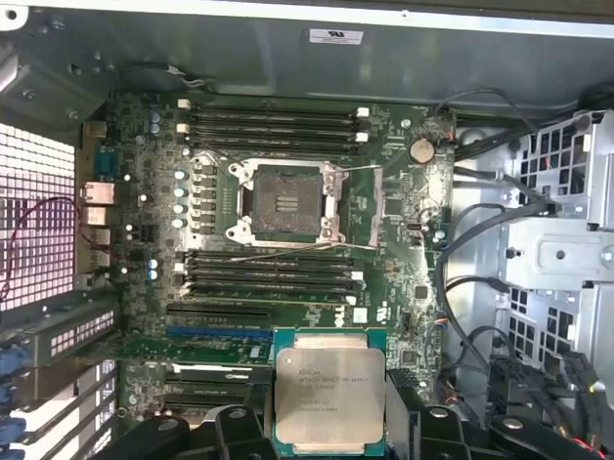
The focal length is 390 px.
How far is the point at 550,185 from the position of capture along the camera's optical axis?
0.30 m

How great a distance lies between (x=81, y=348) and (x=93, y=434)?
0.08 m

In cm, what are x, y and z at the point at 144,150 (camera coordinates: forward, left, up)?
(33.7, 14.2, 6.9)

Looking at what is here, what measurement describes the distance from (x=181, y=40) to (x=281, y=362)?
0.663 ft

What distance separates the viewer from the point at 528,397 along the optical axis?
26.6 cm

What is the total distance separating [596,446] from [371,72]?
0.30m

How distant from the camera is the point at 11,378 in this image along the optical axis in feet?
0.74

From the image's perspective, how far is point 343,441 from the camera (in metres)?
0.15

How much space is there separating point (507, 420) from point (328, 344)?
0.07 m

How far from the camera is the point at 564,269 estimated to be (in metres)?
0.26

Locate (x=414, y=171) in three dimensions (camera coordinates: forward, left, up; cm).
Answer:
(33.9, -9.4, 5.1)

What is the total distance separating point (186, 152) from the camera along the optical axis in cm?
32.9

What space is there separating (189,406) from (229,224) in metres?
0.17

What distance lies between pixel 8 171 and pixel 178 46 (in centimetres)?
12.9

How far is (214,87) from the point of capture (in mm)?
327

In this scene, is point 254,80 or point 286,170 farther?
point 286,170

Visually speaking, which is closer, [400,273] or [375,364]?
[375,364]

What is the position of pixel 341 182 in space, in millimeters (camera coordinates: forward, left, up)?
(328, -29, 40)

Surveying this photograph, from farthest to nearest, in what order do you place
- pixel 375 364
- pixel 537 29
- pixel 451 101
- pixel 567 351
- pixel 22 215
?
pixel 451 101 > pixel 567 351 > pixel 22 215 > pixel 537 29 > pixel 375 364

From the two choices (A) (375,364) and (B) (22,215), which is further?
(B) (22,215)

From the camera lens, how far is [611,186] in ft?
0.85

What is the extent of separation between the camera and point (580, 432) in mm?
260

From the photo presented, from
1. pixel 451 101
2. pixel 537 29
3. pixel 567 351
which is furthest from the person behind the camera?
pixel 451 101
